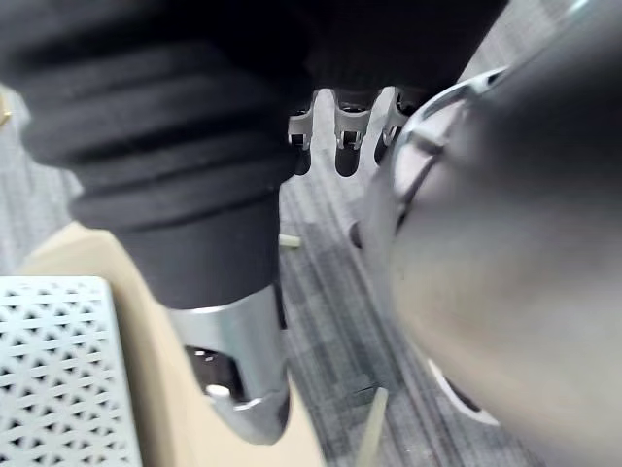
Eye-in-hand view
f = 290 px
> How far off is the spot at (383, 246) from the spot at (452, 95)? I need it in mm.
Approx. 49 mm
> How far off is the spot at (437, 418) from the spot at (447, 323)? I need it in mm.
Approx. 588 mm
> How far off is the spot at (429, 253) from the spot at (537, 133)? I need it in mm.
Approx. 33 mm
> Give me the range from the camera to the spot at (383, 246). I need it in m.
Approx. 0.092 m
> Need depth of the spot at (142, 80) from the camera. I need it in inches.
Approx. 1.7 in
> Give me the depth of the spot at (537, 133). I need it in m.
Approx. 0.058 m
